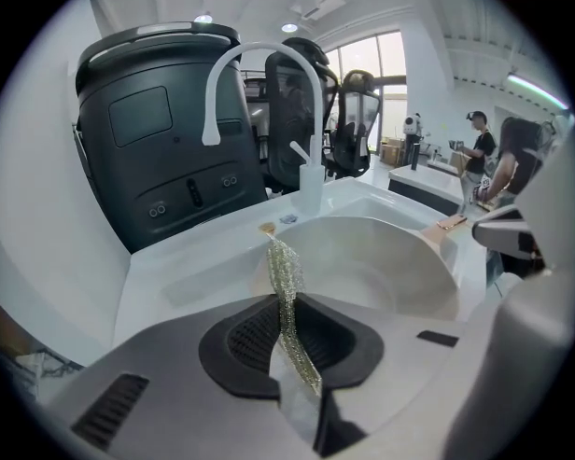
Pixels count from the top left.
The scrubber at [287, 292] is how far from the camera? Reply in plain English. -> The distance from the camera to the scrubber at [287, 292] is 4.0 inches.
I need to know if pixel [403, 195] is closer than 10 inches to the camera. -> no
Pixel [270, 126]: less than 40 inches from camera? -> yes
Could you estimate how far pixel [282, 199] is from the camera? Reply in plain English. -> The z-distance from the camera to pixel [282, 199] is 14.4 inches.
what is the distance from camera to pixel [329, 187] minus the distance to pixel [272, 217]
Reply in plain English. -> In this image, pixel [329, 187] is behind pixel [272, 217] by roughly 3.8 inches.
